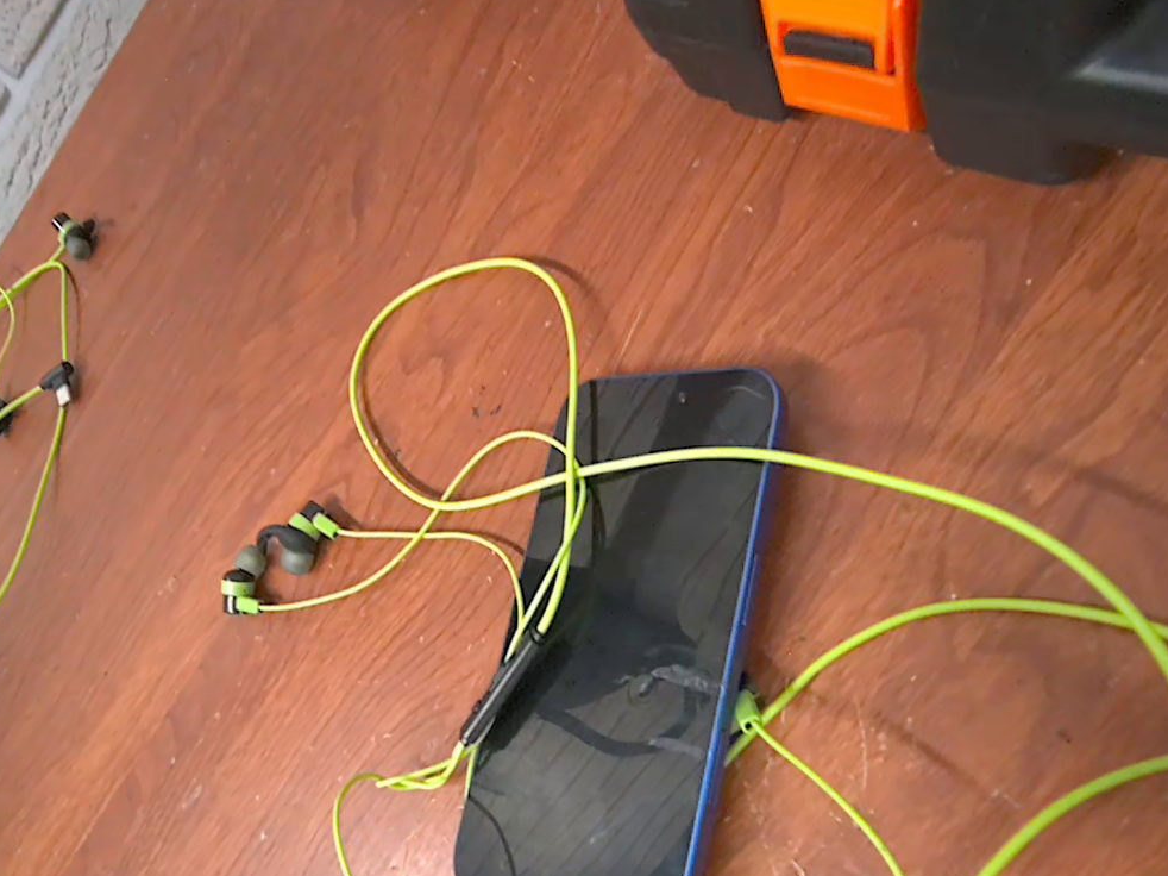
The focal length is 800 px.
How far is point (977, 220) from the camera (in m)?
0.201
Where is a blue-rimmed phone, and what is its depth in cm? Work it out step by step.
Position in the image: (633, 704)
Opposite edges: (518, 641), (741, 691)
Apparent size = sqrt((741 - 518)**2 + (691 - 641)**2) = 229 px
Actual size ~ 5.8 cm
Distance from the camera = focal length * actual size / apparent size = 800 * 5.8 / 229 = 20.3 cm
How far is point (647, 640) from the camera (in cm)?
20.4
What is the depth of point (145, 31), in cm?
46.3
